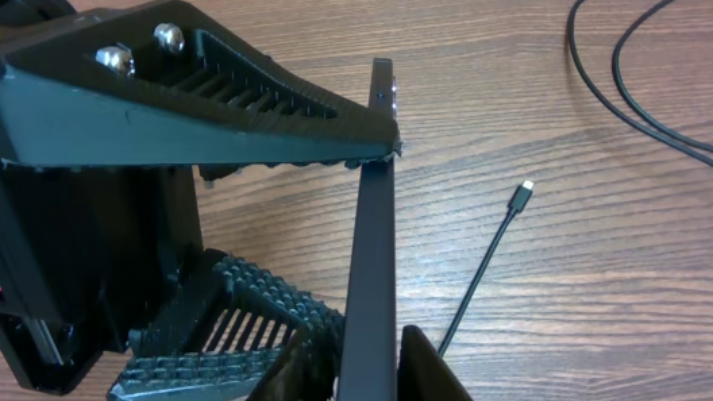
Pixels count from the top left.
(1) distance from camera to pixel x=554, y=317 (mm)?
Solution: 317
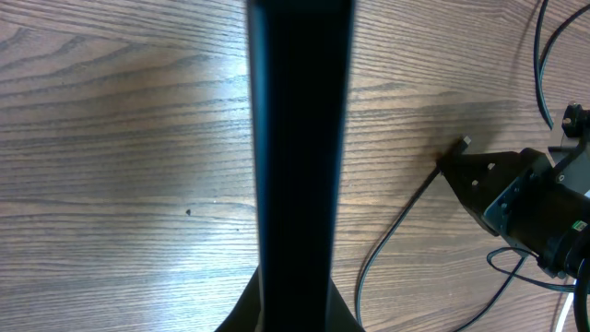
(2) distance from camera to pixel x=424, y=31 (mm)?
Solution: 290
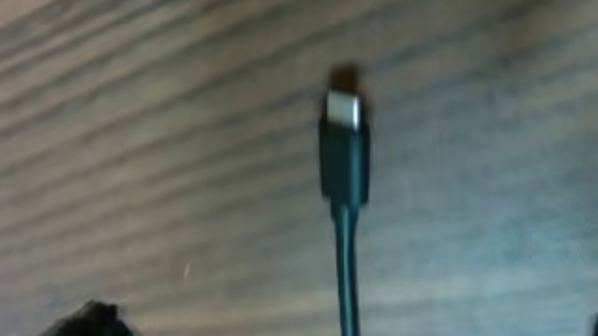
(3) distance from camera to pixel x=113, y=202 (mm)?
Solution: 163
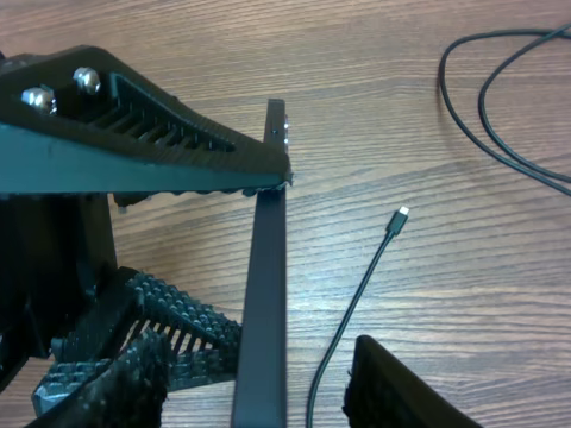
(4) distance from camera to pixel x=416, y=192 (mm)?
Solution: 365
